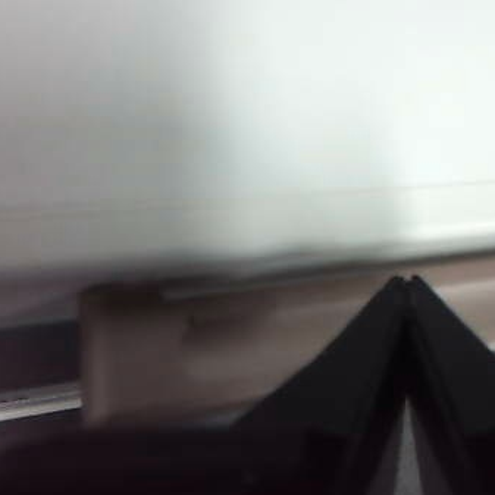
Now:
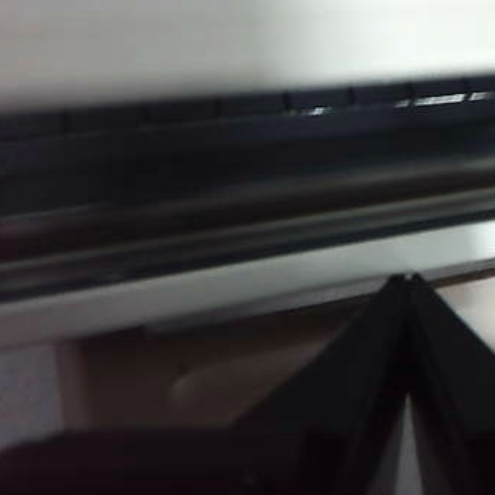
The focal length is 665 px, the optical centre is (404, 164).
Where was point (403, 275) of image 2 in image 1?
on the gripper
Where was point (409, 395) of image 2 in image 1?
on the gripper
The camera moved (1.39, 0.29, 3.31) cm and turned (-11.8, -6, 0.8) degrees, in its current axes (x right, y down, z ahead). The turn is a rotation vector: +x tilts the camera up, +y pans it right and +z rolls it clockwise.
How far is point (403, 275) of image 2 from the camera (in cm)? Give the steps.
Match in image 1: it moves with the camera, so can't triangulate
Depth by eye ≈ 13.0 cm
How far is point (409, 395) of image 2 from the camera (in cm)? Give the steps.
Match in image 1: it moves with the camera, so can't triangulate
Depth by eye ≈ 11.9 cm
